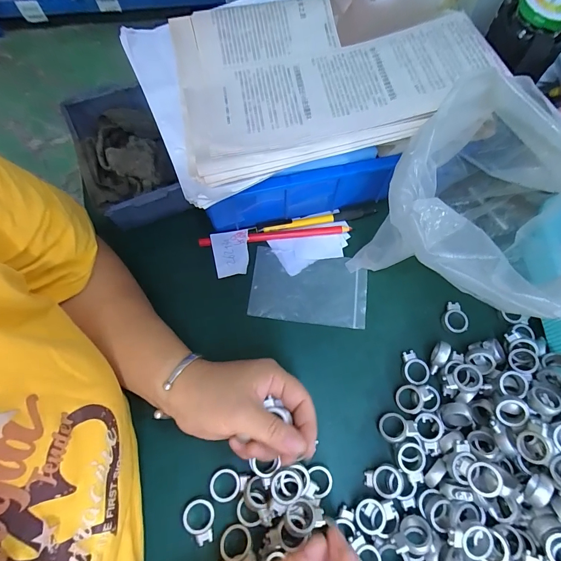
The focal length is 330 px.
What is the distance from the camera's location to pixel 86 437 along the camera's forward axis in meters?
0.216

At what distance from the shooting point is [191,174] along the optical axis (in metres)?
0.295

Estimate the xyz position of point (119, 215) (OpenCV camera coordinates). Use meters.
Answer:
(-0.156, -0.063, 0.341)

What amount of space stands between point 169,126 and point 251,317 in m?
0.199

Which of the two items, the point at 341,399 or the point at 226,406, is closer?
the point at 226,406

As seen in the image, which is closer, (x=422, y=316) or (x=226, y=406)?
(x=226, y=406)

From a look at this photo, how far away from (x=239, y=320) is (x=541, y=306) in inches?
10.04

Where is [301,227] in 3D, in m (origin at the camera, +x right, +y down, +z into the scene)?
(0.026, -0.060, 0.377)

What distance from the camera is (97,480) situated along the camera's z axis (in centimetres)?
22.0

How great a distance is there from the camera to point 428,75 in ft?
0.903

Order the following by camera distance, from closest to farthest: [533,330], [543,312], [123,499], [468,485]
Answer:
[543,312] < [123,499] < [468,485] < [533,330]

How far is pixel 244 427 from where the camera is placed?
235 mm

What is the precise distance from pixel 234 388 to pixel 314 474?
0.120 meters

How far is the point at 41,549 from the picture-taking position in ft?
0.615

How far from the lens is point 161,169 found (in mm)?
343

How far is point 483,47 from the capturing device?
0.905 feet

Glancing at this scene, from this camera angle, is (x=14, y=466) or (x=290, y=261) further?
(x=290, y=261)

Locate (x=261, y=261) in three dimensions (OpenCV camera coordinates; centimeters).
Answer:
(-1.9, -2.0, 36.7)

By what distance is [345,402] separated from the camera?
0.317m

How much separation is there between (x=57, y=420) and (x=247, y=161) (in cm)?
22.4

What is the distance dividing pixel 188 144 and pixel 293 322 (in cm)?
19.6

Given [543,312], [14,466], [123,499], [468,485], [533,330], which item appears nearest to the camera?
[14,466]

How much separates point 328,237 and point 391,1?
24.4 centimetres
